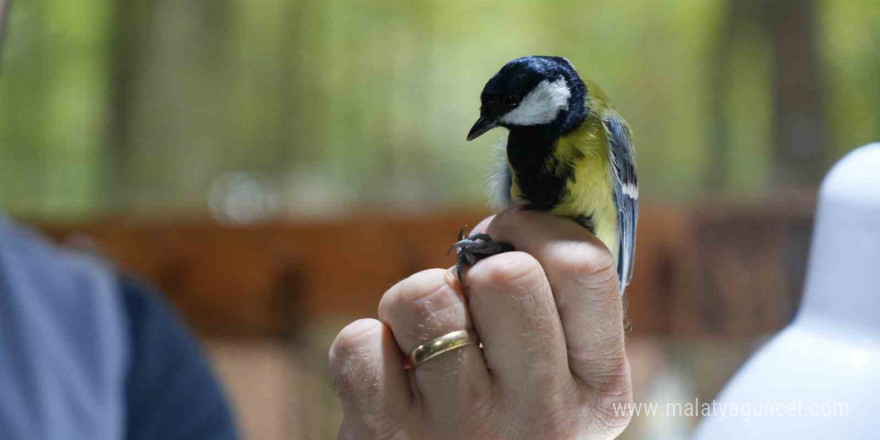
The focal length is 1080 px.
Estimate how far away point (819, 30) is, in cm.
35.7
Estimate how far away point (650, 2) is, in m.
0.350
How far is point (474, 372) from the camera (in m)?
0.274
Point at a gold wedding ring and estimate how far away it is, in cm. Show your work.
Pixel: (442, 346)
Edges: (409, 359), (476, 333)
Span in the image = √((476 − 409)² + (359 − 333)²) = 72 px
True span ≈ 1.8 cm
Distance = focal length × true span ÷ span in the image = 1080 × 1.8 ÷ 72 = 27.0 cm
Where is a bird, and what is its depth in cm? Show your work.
Pixel: (559, 156)
Edges: (513, 60), (623, 292)
Span in the image = √((623 − 513)² + (292 − 60)²) = 257 px
True span ≈ 6.8 cm
Distance = focal length × true span ÷ span in the image = 1080 × 6.8 ÷ 257 = 28.6 cm
